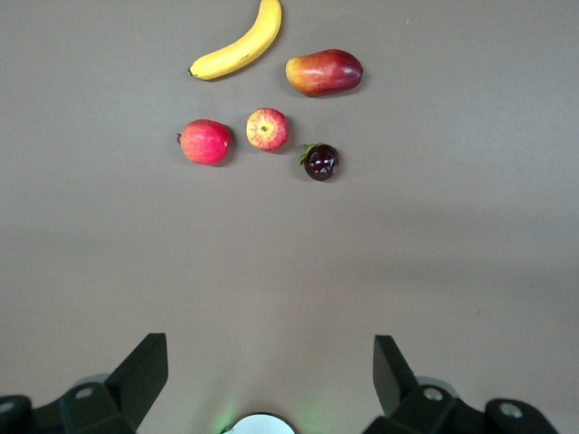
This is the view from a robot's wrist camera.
[request] Under 100 cm from the camera, the spot at pixel <549, 16>? Return a boolean.
[reply] true
[request] depth of the spot at pixel <51, 344>
[reply] 72.8 cm
[request] Which one is deeper in the image, the spot at pixel <536, 208> or the spot at pixel <453, 403>?
[reply] the spot at pixel <536, 208>
[request] How far away does the spot at pixel <494, 311> sit from the point where this was shot?
[reply] 64.8 cm
[request] Where along the depth axis is the spot at pixel <242, 195>, counting from the camera?
[reply] 64.2 cm
[request] How far is the spot at pixel <479, 406> from where the picture was taken?
[reply] 68.5 cm
